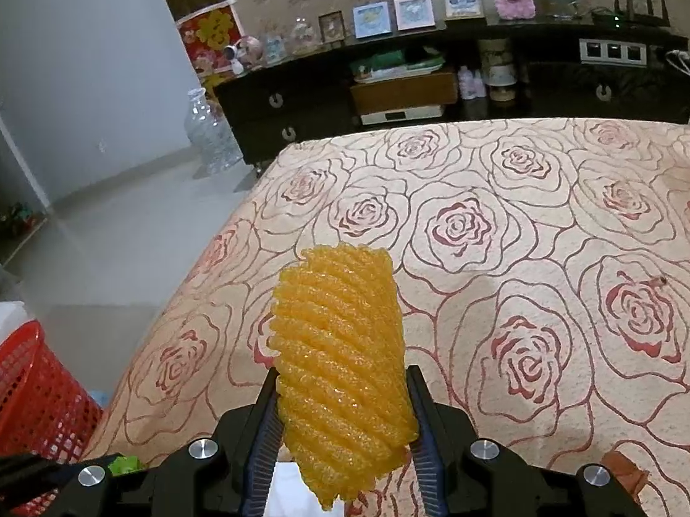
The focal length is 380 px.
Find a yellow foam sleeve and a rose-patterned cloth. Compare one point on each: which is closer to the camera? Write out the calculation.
Yellow foam sleeve: pixel (346, 414), depth: about 9.8 cm
Rose-patterned cloth: pixel (593, 291), depth: about 22.4 cm
Depths: 9.8 < 22.4
Closer to the camera: yellow foam sleeve
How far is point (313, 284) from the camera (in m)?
0.126
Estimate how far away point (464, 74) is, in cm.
118.2
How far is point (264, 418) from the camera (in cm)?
9.2
